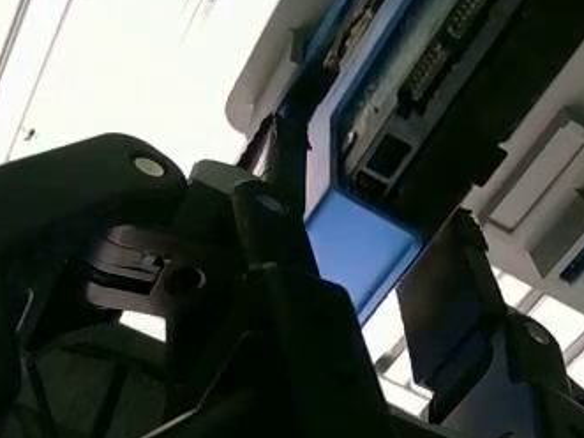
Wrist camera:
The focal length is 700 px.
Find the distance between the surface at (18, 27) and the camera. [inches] The surface at (18, 27) sits about 11.1 in away.
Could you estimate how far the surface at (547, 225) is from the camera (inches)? It's about 11.9 in away.
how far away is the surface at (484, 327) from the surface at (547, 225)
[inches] The distance is about 7.8 in.
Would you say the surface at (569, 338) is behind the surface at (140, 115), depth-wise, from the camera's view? Yep
